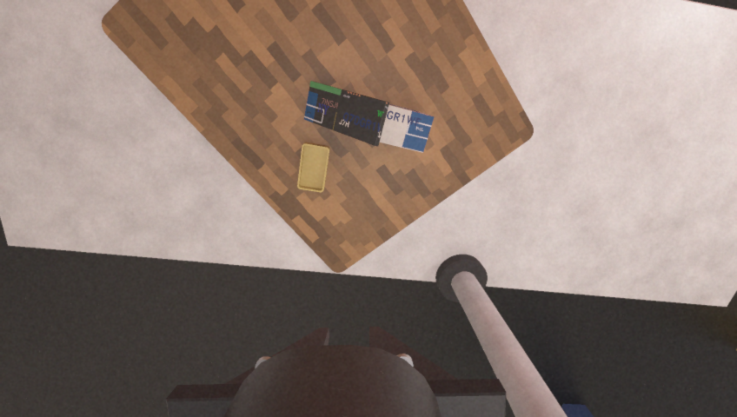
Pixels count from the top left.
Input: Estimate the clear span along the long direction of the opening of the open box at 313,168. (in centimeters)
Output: 7 cm
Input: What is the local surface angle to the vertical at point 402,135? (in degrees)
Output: 90°
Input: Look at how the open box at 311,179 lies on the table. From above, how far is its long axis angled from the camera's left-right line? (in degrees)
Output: 79°
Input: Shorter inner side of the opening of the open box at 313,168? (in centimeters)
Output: 4 cm
